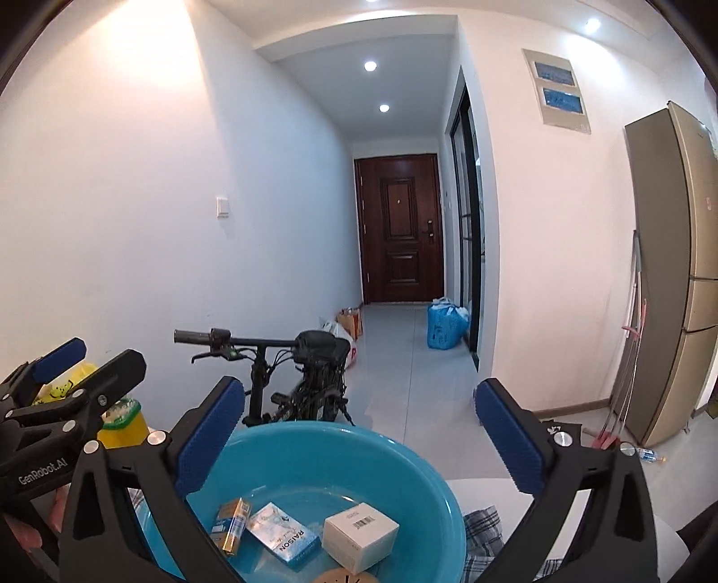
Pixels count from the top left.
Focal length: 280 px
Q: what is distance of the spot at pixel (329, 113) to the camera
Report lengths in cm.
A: 253.7 centimetres
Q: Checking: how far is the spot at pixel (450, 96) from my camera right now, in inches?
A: 71.1 inches
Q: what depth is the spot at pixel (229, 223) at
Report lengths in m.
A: 1.201 metres
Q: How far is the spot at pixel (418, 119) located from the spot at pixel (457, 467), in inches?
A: 133.6 inches
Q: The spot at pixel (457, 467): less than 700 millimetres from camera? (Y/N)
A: N
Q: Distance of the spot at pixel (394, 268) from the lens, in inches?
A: 157.0 inches
